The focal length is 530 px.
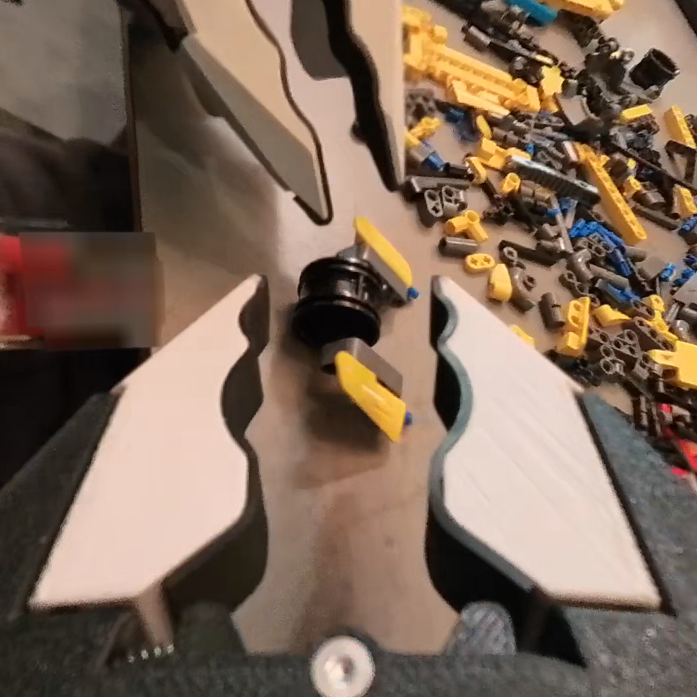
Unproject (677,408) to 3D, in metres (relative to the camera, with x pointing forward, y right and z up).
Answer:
(0.240, 0.150, -0.027)

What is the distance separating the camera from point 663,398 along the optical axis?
0.240 m

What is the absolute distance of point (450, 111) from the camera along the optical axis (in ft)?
0.944

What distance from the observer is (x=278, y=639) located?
145 millimetres

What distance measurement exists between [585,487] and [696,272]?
10.63 inches

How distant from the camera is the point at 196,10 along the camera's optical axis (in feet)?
0.465

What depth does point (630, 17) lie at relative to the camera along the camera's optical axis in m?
0.480

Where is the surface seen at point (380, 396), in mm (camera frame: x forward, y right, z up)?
(170, 11, -15)

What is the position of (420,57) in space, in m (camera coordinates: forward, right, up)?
(0.297, 0.042, 0.166)

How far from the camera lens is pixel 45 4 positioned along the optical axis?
2.651ft

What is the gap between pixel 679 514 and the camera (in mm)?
73

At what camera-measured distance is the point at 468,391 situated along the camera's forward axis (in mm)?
95

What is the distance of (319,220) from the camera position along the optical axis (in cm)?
17.6
